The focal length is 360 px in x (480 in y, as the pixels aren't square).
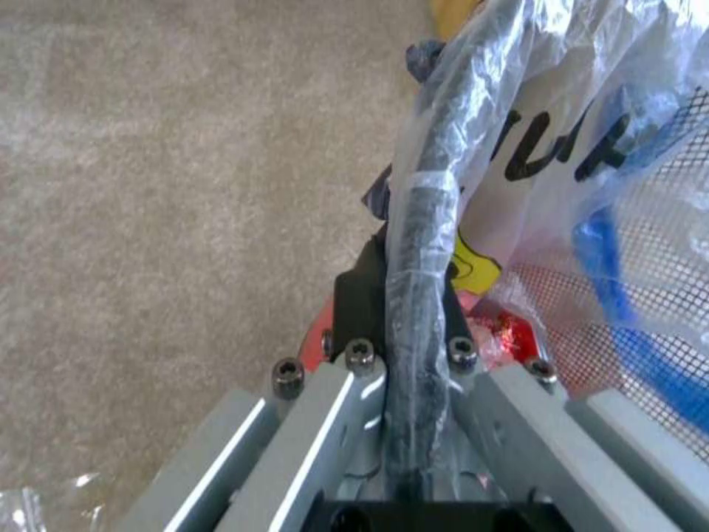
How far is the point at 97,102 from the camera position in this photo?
47.8 centimetres

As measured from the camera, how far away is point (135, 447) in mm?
363

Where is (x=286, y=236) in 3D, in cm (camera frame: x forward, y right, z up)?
(48.7, -9.0, 2.7)

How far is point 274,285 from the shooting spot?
46.0 cm

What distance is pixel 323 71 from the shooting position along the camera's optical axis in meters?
0.61

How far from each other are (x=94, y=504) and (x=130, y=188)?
0.27m

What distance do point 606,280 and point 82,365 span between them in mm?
465

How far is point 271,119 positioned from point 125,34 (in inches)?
8.99

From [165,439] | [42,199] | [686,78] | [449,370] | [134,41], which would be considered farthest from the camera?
[134,41]

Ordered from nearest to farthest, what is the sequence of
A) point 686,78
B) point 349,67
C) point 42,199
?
point 686,78 < point 42,199 < point 349,67

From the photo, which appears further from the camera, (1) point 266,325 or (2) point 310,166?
(2) point 310,166

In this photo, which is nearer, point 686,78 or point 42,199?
point 686,78

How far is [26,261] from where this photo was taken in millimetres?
393

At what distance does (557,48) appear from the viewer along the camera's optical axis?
12.3 centimetres

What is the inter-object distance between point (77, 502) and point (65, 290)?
16.7 centimetres

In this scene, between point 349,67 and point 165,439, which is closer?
point 165,439

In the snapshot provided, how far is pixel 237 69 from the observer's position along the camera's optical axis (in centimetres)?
55.9

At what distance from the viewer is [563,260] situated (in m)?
0.21

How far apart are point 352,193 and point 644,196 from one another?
393 mm

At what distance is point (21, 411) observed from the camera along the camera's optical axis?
34.9 cm

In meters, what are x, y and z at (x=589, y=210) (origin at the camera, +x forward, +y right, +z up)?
(0.186, 0.122, 0.021)

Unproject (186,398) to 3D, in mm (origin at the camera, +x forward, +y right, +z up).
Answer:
(390, -181, -110)

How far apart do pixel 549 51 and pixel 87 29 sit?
0.62 meters
